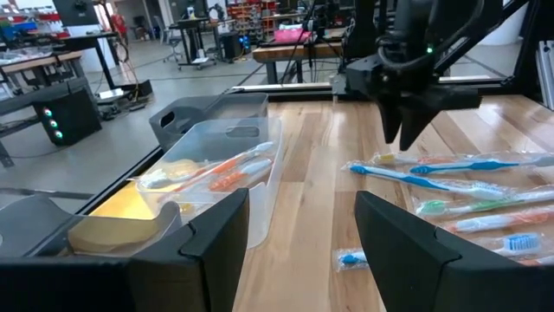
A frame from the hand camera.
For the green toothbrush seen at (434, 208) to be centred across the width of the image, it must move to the left.
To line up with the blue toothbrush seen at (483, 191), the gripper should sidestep right.
